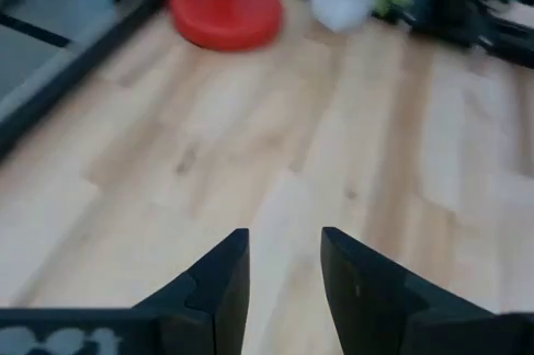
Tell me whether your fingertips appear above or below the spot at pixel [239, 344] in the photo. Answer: In the photo, the fingertips are above the spot at pixel [239, 344].
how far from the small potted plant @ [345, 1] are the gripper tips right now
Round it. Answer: The fingertips are 42cm from the small potted plant @ [345, 1].
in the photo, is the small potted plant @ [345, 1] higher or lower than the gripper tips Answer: In the photo, the small potted plant @ [345, 1] appears higher than the gripper tips.
